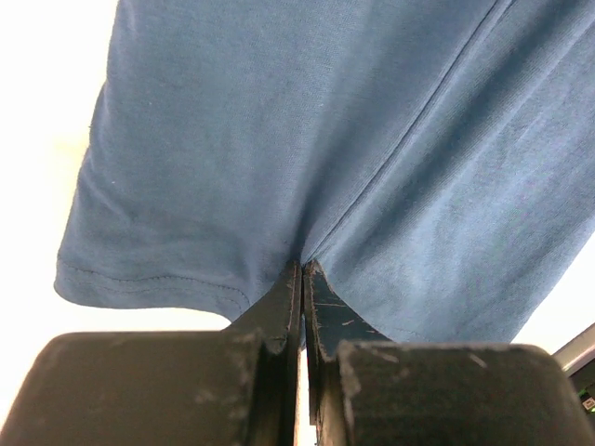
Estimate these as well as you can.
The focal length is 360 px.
range to the cloth at x=307, y=138: 12.5 cm.
the spot at pixel x=21, y=137 depth value: 12.0 cm.
depth to the spot at pixel x=429, y=186: 13.3 cm.
spatial distance the cloth at x=307, y=138 to the spot at pixel x=162, y=211: 5.9 cm.
the spot at pixel x=79, y=111 distance from lens: 11.7 cm.
3D dist the spot at pixel x=323, y=276 to the spot at pixel x=79, y=111: 9.7 cm.
